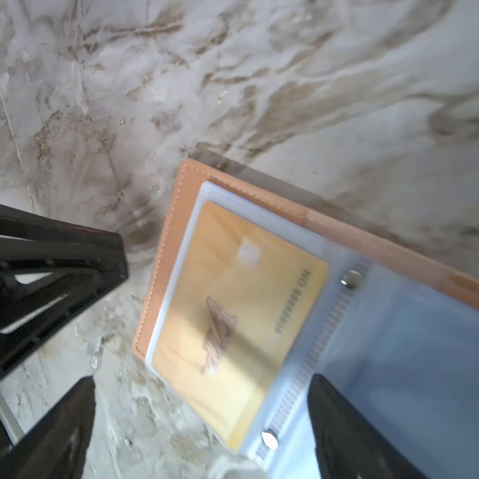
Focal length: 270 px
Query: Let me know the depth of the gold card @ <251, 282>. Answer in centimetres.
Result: 10.5
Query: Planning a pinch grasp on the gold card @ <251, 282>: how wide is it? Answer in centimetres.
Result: 5.5
